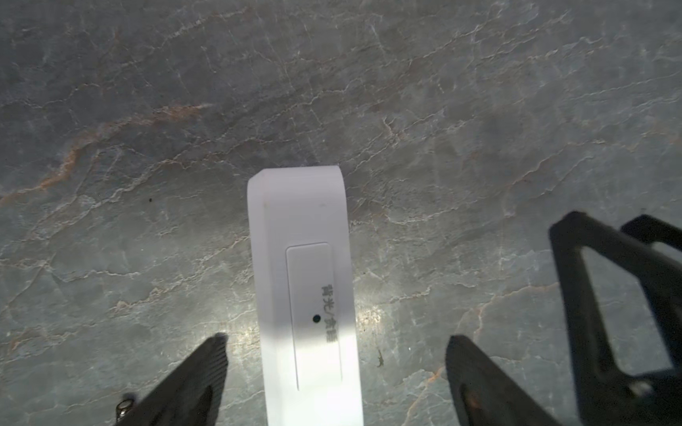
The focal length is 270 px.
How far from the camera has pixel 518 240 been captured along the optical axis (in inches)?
9.23

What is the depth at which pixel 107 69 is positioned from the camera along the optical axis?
170 millimetres

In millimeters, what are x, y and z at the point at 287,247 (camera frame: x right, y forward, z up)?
(-24, 119, -14)

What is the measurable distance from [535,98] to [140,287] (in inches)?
13.31

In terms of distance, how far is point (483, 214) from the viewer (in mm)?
227

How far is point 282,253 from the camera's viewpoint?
0.12 meters

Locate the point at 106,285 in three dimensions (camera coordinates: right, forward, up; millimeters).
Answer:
(-162, 179, -47)

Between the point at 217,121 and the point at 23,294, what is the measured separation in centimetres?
16.7

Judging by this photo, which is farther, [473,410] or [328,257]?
[328,257]

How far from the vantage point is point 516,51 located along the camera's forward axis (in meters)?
0.22

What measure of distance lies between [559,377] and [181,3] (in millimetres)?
416

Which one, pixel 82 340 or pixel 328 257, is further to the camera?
pixel 82 340

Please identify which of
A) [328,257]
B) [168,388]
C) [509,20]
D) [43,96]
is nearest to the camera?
[168,388]

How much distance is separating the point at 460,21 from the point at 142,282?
30.3 cm

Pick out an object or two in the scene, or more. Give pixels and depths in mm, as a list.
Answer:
- alarm (305,279): 123 mm

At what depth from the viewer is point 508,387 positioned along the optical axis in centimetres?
7.3

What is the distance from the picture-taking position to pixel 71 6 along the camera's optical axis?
0.16 metres

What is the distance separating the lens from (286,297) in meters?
0.12
